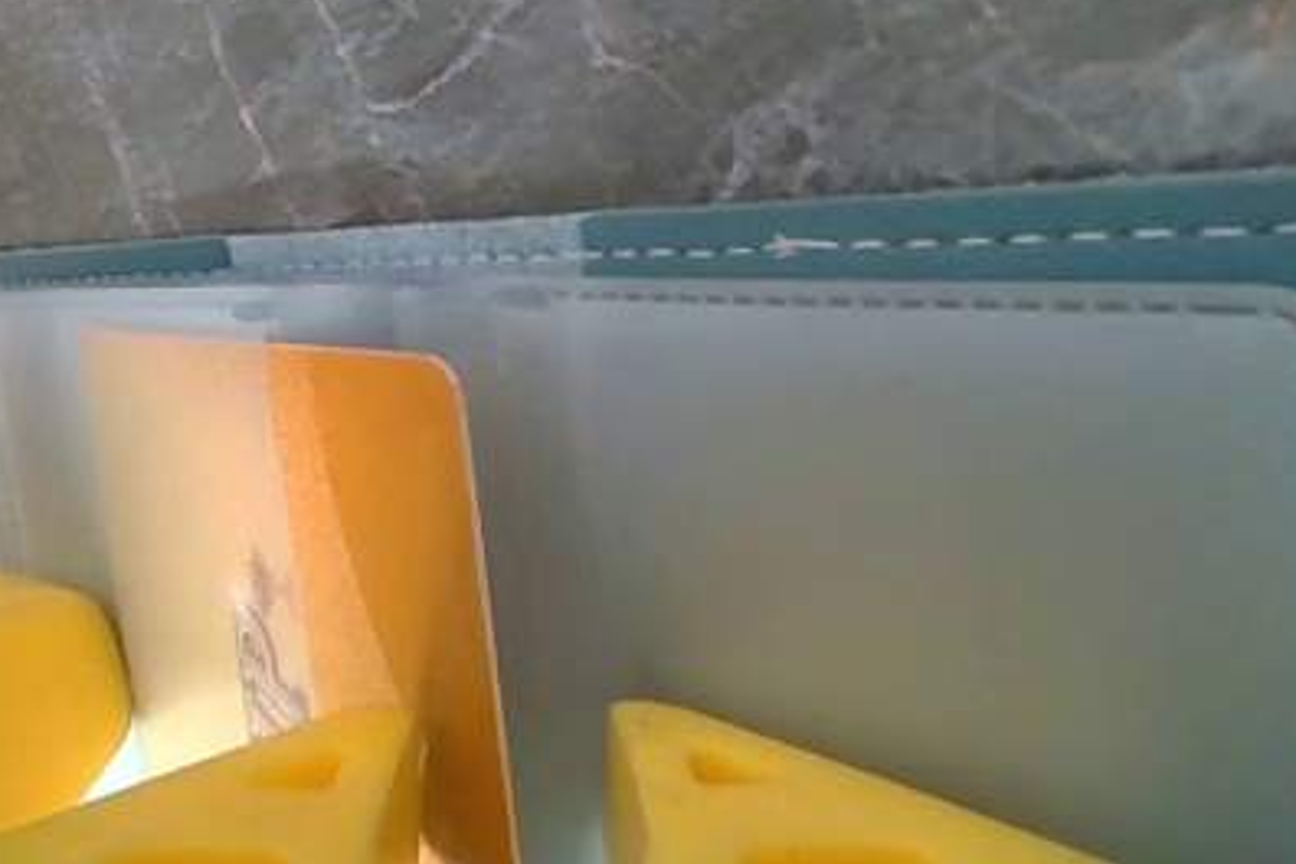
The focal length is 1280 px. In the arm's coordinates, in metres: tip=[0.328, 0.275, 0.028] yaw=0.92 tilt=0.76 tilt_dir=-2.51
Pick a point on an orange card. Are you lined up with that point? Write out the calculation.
Orange card: pixel (351, 522)
Spot straight below the gripper: (544, 742)
Gap right in the picture ≈ -0.019 m
Gap up in the picture ≈ 0.013 m
Picture right, in the arm's axes = (cos(yaw), sin(yaw)) = (cos(0.92), sin(0.92)) = (0.606, 0.796)
Picture up, in the arm's axes = (-sin(yaw), cos(yaw)) = (-0.796, 0.606)
Move = gap right × picture right + gap up × picture up = -0.019 × (0.606, 0.796) + 0.013 × (-0.796, 0.606) = (-0.022, -0.007) m
New position = tip + move = (0.328, 0.275) + (-0.022, -0.007) = (0.306, 0.268) m
Distance to move = √((-0.022)² + (-0.007)²) = 0.023 m
Lined up (within 0.02 m)? 0.023 ≥ 0.02, so no
